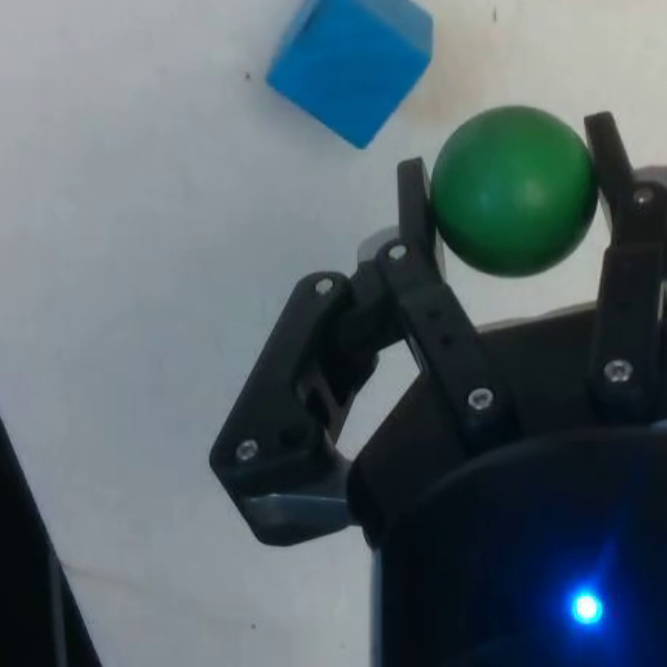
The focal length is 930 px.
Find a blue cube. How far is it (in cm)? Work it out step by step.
Location: (356, 46)
Edge pixels: (300, 11), (410, 89)
Size in the image = √((410 - 300)² + (89 - 11)²) = 135 px
True size ≈ 5.3 cm
Depth = focal length · true size / size in the image = 930 · 5.3 / 135 = 36.5 cm
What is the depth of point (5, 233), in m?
0.484
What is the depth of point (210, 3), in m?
0.410
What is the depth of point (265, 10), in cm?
41.1
